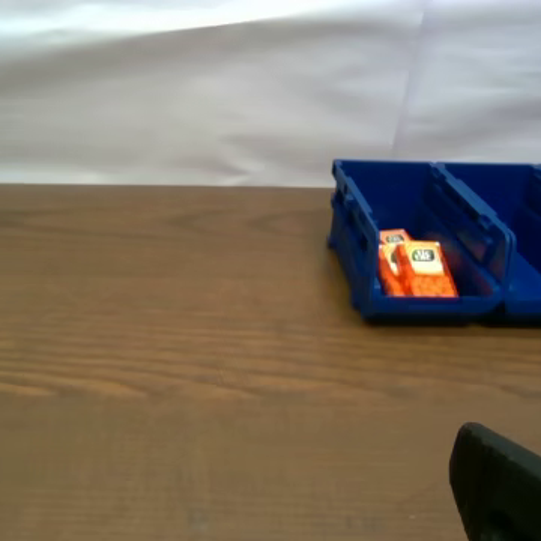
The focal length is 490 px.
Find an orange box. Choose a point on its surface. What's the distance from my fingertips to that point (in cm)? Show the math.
Where the fingertips would meet: at (207, 452), depth ≈ 9.6 cm
Orange box: at (421, 263), depth ≈ 38.6 cm
Forward = object depth − fingertip depth = 38.6 − 9.6 = 29.0 cm
Right of the fingertips ≈ 17.1 cm
Down from the fingertips ≈ -4.2 cm
Distance = √(forward² + right² + down²) = √(29.0² + 17.1² + (-4.2)²) = 33.9 cm
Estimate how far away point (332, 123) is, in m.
0.55
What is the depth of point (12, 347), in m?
0.36
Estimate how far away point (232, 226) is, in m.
0.52
